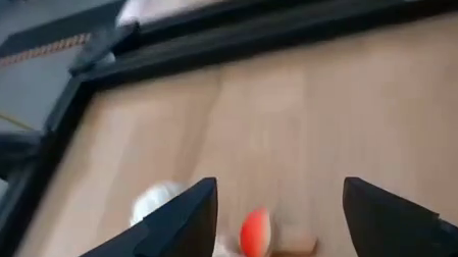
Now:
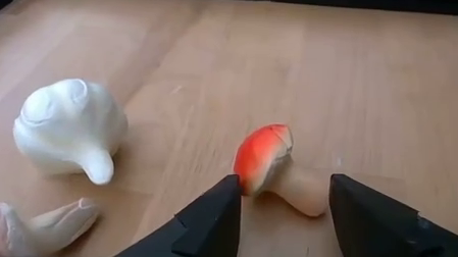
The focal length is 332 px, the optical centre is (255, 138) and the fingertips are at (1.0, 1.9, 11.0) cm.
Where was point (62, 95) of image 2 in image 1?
[156, 202]
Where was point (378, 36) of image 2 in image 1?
[366, 58]
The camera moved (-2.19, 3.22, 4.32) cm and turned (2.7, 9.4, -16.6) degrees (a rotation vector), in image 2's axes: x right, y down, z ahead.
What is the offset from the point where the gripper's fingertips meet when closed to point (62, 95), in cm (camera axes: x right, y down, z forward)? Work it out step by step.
In image 1: (156, 202)
Lens distortion: small
Without the rotation = (156, 202) rotated by (-2.7, -9.4, 16.6) degrees = (74, 181)
Parallax in y = 181 − 95 = 86 px
Pixels from centre = 181 − 138 = 43 px
Depth = (focal length × move down − pixels from centre × move ahead) / parallax = (332 × 3.22 − 43 × 4.32) / 86 = (1069.04 − 185.76) / 86 = 883.28 / 86 = 10.3 cm
Right of the camera = (x − centre x) × depth / focal length = (62 − 255) × 10.3 / 332 = -6.0 cm
Down from the camera = (y − centre y) × depth / focal length = (95 − 138) × 10.3 / 332 = -1.3 cm
From the fingertips = (right, down, depth) − fingertips = (-6.0, -1.3, 10.3) − (1.0, 1.9, 11.0) = (-7.0, -3.2, -0.7) cm
Would closing now pinch that exact spot? no
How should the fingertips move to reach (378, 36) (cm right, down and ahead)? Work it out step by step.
In image 1: (366, 58)
Lens distortion: small
Without the rotation = (366, 58) rotated by (-2.7, -9.4, 16.6) degrees = (323, 103)
Parallax in y = 103 − 36 = 67 px
Pixels from centre = 103 − 138 = -35 px
Depth = (focal length × move down − pixels from centre × move ahead) / parallax = (332 × 3.22 − (-35) × 4.32) / 67 = (1069.04 − (-151.2)) / 67 = 1220.24 / 67 = 18.2 cm
Right of the camera = (x − centre x) × depth / focal length = (378 − 255) × 18.2 / 332 = 6.7 cm
Down from the camera = (y − centre y) × depth / focal length = (36 − 138) × 18.2 / 332 = -5.6 cm
From the fingertips = (right, down, depth) − fingertips = (6.7, -5.6, 18.2) − (1.0, 1.9, 11.0) = (5.7, -7.5, 7.2) cm
Would closing now pinch that exact spot? no
